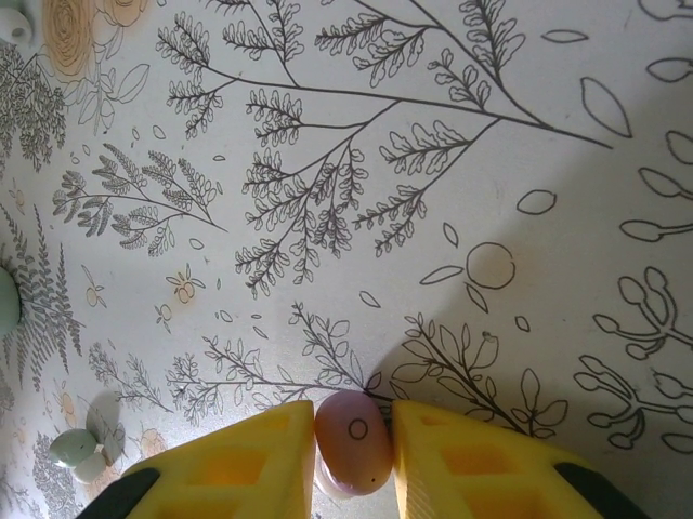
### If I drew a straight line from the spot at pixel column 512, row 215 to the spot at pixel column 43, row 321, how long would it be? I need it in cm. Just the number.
22.2

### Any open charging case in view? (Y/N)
N

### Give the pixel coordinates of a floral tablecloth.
column 433, row 161

